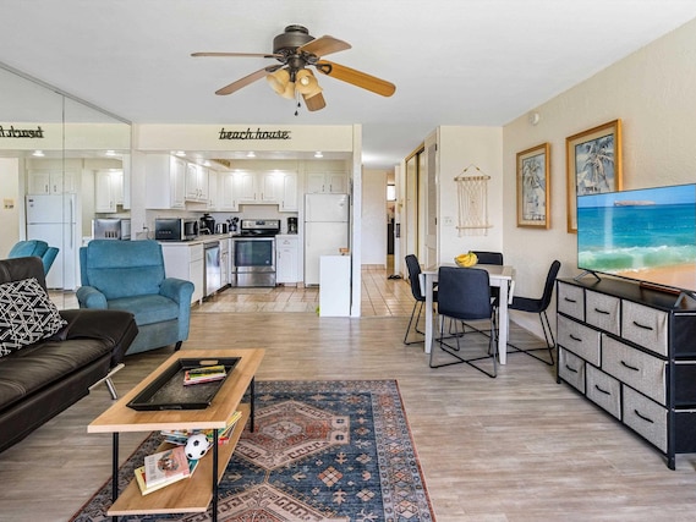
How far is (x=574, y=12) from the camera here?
242cm

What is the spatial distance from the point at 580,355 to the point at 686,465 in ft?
2.75

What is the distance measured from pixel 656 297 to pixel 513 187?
2974 millimetres

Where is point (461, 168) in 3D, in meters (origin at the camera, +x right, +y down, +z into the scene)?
(1.49, -1.22, 5.34)

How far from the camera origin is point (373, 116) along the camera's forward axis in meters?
4.95

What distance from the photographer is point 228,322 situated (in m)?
5.07

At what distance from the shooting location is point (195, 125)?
5468mm

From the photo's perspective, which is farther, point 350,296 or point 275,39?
point 350,296

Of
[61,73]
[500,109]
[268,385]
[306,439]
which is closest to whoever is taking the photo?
[306,439]

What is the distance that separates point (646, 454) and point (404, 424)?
1.29 metres

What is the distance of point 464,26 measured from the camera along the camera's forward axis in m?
2.61

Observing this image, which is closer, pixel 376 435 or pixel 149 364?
pixel 376 435

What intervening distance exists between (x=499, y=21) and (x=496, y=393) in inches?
97.9

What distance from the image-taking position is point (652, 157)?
2760mm

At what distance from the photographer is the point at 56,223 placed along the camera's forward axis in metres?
4.09

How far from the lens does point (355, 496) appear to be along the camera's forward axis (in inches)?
71.9

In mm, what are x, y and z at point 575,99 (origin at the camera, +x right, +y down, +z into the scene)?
(2079, -1474, 3688)

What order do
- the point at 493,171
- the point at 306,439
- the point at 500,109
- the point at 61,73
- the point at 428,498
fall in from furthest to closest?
the point at 493,171, the point at 500,109, the point at 61,73, the point at 306,439, the point at 428,498

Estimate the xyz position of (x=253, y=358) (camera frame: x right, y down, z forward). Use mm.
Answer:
(-531, 554, 2348)

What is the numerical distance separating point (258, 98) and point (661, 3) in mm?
3284

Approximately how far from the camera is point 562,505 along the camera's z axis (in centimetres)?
175

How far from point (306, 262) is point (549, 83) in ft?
16.1

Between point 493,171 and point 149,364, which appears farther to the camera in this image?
point 493,171
